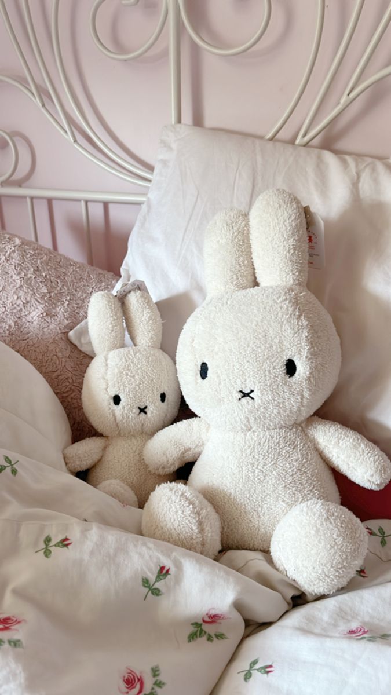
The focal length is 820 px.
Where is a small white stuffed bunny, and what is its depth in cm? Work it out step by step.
Pixel: (124, 397)
Edges: (120, 500), (132, 291)
Size in pixels = sqrt((132 - 120)^2 + (500 - 291)^2) = 209 px
Physical size ≈ 18.6 cm
Depth = focal length * physical size / size in pixels = 820 * 18.6 / 209 = 73.0 cm
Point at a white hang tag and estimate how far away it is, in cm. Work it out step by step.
Pixel: (315, 240)
Edges: (308, 205), (318, 270)
Size in pixels = sqrt((318 - 308)^2 + (270 - 205)^2) = 66 px
Physical size ≈ 5.6 cm
Depth = focal length * physical size / size in pixels = 820 * 5.6 / 66 = 69.6 cm
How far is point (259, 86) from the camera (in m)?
0.875
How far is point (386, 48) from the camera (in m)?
0.815
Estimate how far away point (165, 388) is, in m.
0.734
